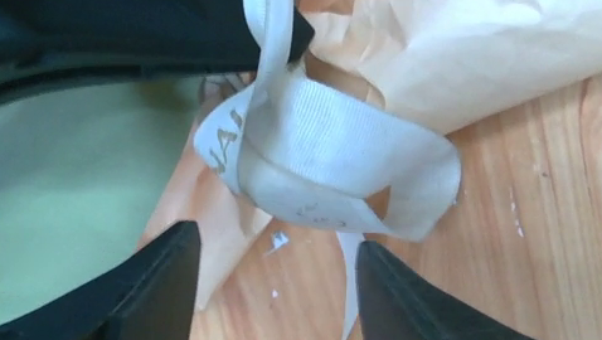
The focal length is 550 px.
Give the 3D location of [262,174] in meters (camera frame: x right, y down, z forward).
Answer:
(-0.011, 0.001, 0.160)

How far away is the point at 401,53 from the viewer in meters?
0.149

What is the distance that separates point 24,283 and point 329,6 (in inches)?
4.97

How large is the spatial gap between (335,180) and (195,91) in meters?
0.060

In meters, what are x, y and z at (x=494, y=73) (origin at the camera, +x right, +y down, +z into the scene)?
(0.052, -0.026, 0.148)

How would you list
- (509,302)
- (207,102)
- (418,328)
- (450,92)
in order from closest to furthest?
(418,328), (450,92), (207,102), (509,302)

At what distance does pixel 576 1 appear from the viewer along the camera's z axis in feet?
0.436

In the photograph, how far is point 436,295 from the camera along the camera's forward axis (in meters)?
0.103

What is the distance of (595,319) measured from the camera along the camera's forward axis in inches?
7.59

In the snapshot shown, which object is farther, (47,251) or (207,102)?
(207,102)

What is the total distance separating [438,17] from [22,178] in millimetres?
129

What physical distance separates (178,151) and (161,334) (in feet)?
0.222

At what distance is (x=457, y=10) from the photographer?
142 millimetres

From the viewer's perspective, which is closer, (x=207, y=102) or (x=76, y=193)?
(x=76, y=193)

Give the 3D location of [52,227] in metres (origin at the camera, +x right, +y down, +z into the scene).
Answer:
(-0.074, 0.017, 0.157)

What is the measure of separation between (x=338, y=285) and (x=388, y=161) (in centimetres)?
10.2

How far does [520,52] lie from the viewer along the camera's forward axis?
0.469 ft

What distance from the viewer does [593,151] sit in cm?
18.1

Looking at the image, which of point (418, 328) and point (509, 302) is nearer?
point (418, 328)

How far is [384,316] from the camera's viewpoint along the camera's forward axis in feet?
0.372

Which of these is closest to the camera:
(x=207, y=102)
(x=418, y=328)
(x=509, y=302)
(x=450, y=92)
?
(x=418, y=328)

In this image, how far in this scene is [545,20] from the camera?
137 mm

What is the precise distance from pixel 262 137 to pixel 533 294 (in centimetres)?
12.0
